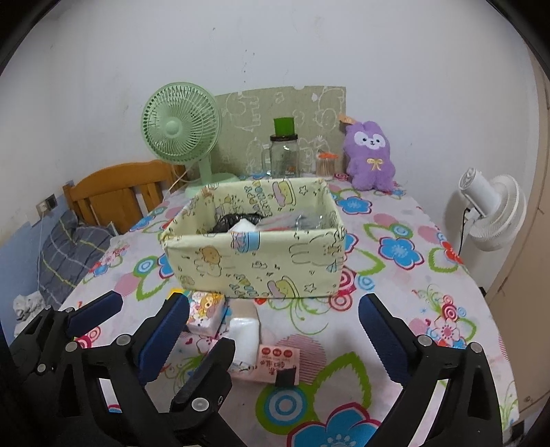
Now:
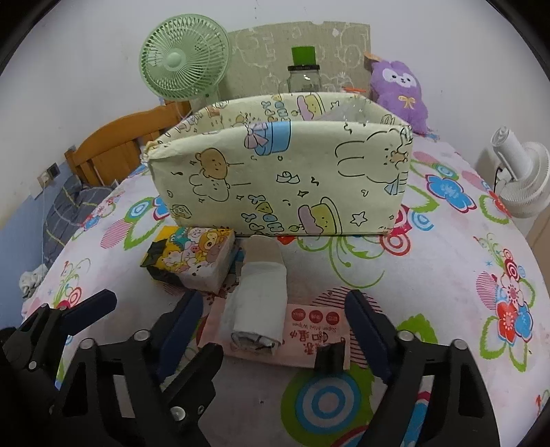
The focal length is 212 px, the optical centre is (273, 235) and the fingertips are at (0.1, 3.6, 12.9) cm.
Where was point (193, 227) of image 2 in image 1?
[195, 290]
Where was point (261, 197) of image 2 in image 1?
[242, 276]
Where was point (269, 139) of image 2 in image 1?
[246, 243]
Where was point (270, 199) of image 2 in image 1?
[248, 277]
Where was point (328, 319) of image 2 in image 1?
[284, 354]
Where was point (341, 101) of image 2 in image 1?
[308, 186]
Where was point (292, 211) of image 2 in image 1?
[263, 284]
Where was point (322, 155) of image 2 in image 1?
[281, 252]
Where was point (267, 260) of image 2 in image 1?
[247, 317]
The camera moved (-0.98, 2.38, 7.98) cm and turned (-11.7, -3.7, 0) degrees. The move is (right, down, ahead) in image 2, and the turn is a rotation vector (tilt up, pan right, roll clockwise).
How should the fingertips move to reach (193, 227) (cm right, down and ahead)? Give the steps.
In image 1: (195, 290)
Lens distortion: too large to triangulate
Depth ≈ 17.9 cm
Right of the camera ≈ -7.1 cm
Down from the camera ≈ -0.8 cm
Offset = (right, down, depth) - fingertips = (-7.1, -0.8, 17.9) - (0.1, 3.6, 12.9) = (-7.2, -4.4, 5.0) cm
If I closed now, would that point be between the fingertips? no
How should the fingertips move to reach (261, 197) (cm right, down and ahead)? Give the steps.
In image 1: (242, 276)
Lens distortion: small
Corrected for the turn = (242, 276) rotated by (11.7, 3.7, 0) degrees = (256, 232)
Disparity in y = 232 - 197 = 35 px
Pixels from centre = 232 - 235 = -3 px
Depth = (focal length * move down - pixels from centre * move ahead) / disparity = (212 * 2.38 - (-3) * 7.98) / 35 = (504.56 - (-23.94)) / 35 = 528.5 / 35 = 15.1 cm
Right of the camera = (x - centre x) * depth / focal length = (261 - 273) * 15.1 / 212 = -0.9 cm
Down from the camera = (y - centre y) * depth / focal length = (197 - 235) * 15.1 / 212 = -2.7 cm
Offset = (right, down, depth) - fingertips = (-0.9, -2.7, 15.1) - (0.1, 3.6, 12.9) = (-1.0, -6.3, 2.2) cm
If I closed now, would that point be between the fingertips? no
